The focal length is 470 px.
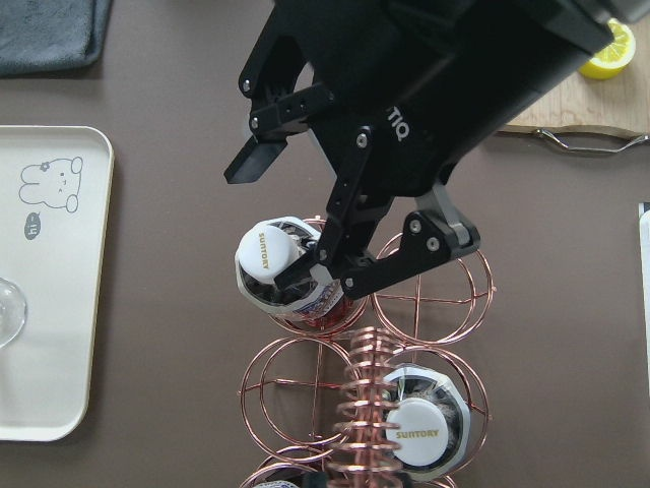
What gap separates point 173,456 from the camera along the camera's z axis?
17.13 inches

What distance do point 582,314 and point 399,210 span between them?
0.202 m

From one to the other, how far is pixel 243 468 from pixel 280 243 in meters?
0.277

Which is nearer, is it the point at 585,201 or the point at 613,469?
the point at 613,469

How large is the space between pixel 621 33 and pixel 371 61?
52.3 centimetres

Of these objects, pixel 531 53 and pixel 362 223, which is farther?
pixel 362 223

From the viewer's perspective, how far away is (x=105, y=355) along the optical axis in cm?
45.3

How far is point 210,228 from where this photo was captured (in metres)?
0.476

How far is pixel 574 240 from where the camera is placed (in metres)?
0.470

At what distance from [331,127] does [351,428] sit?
22.6 centimetres

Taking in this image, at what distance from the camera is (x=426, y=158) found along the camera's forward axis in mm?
178

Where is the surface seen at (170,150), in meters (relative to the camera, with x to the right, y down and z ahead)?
(-0.162, -0.100, 0.492)

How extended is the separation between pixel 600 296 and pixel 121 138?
0.510 metres

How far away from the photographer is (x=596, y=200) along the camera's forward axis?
47.8cm

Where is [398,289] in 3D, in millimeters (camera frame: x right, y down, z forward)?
(72, 42, 463)

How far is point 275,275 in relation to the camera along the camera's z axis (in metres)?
0.251

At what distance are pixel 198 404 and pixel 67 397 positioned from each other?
12.4cm

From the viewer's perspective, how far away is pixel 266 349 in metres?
0.452

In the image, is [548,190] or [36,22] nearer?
[548,190]

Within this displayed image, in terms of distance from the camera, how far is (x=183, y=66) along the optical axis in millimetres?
510

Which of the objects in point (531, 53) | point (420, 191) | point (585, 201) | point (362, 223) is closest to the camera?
point (531, 53)

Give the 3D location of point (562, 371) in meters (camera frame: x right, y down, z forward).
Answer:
(0.224, 0.118, 0.446)

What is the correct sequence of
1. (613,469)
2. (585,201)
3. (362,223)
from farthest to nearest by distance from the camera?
1. (585,201)
2. (613,469)
3. (362,223)
